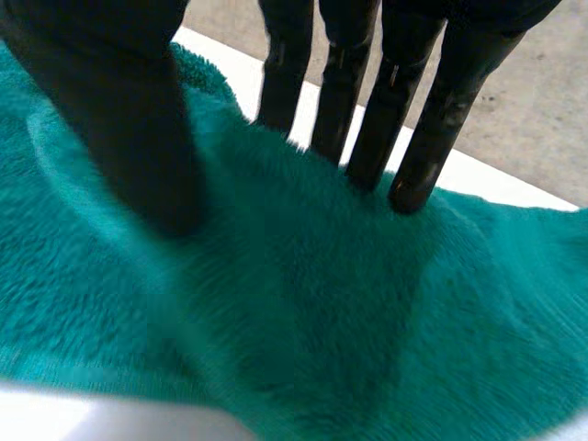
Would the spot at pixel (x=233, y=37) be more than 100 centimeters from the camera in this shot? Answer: No
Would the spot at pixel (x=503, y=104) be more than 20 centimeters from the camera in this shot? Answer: Yes
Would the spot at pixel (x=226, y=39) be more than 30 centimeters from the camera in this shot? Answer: Yes
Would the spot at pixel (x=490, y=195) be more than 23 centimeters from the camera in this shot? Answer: Yes
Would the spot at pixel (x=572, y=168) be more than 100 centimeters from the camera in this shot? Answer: No
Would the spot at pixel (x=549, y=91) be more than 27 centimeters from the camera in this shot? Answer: Yes
